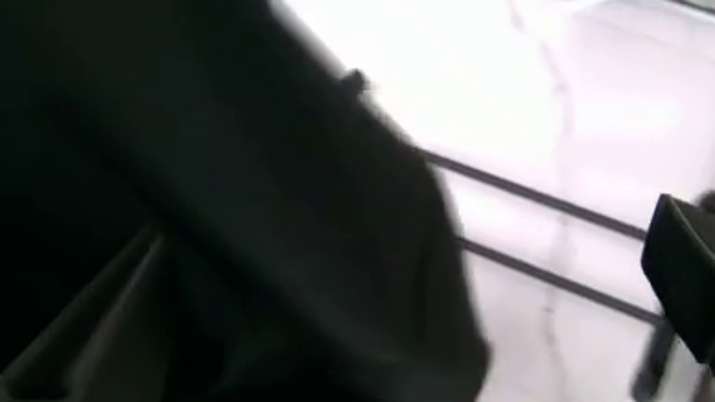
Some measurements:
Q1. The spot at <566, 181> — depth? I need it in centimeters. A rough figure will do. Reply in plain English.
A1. Somewhere near 113 centimetres.

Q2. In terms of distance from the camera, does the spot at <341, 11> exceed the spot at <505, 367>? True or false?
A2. true

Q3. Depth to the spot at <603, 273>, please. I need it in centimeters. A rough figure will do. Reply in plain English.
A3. Close to 103 centimetres.

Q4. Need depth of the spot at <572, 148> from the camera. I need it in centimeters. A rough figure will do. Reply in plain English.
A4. Approximately 116 centimetres.

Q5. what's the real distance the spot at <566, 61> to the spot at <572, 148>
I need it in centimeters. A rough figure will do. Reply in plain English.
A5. It's about 22 centimetres.

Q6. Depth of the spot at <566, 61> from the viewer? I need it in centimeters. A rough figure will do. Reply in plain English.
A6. It's 126 centimetres away.

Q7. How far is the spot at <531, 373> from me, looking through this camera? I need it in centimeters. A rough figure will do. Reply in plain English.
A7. Roughly 97 centimetres from the viewpoint.

